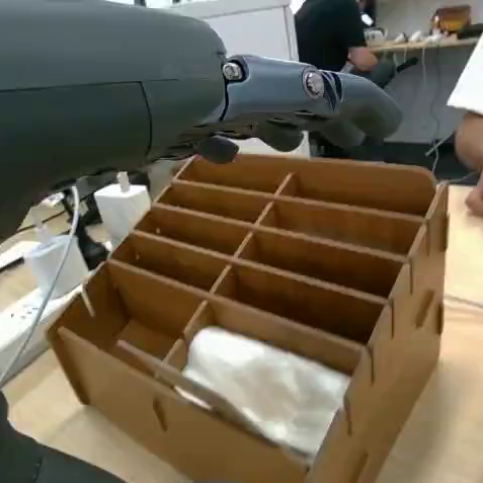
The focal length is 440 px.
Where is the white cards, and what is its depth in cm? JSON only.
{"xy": [268, 389], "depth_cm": 21.0}
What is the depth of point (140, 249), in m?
0.32
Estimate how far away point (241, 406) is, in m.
0.21
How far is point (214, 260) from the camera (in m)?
0.27
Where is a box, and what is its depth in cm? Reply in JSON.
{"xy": [401, 294], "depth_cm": 21.4}
